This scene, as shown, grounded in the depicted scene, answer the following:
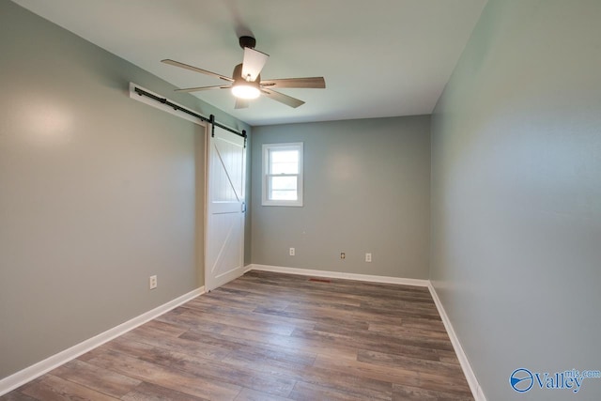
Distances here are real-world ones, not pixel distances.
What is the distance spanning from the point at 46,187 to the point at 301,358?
225 centimetres

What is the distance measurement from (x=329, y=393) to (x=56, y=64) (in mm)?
2964

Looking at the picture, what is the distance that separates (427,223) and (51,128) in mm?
4196

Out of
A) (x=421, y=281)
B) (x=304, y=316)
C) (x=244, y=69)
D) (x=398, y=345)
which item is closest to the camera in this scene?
(x=244, y=69)

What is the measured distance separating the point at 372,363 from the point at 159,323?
6.65ft

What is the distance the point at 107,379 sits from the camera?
1.82m

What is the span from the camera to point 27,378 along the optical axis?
1.78 meters

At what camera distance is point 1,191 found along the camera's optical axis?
65.7 inches

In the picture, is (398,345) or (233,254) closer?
(398,345)

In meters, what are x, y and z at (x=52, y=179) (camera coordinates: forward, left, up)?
(1.92, 1.78, 0.15)

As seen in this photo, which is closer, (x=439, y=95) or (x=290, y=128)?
(x=439, y=95)

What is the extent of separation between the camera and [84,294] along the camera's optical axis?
2.14 metres

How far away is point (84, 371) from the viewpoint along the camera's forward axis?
1896 mm

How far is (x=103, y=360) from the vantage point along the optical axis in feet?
6.65

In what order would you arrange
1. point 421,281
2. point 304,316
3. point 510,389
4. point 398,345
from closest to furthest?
point 510,389 → point 398,345 → point 304,316 → point 421,281

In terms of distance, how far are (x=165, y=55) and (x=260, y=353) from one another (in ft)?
8.67

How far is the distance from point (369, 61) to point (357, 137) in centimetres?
179

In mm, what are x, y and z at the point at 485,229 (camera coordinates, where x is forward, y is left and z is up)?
(1615, -1112, -175)

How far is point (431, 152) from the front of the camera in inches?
149

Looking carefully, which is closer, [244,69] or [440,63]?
[244,69]

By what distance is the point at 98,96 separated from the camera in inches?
87.0

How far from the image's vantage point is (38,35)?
1.84 m

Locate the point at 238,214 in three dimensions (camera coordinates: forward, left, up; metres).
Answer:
(4.19, 0.96, -0.22)
